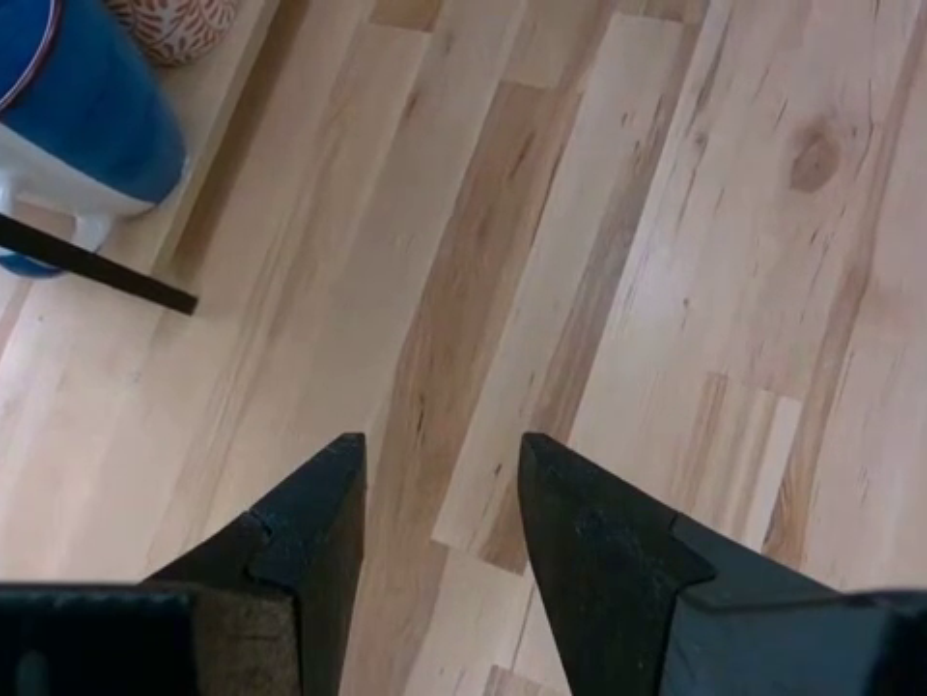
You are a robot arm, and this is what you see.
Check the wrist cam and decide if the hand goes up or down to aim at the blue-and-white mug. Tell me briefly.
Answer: I'd say up.
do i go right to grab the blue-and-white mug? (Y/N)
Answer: N.
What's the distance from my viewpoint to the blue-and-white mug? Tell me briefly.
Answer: About 20.1 centimeters from the camera.
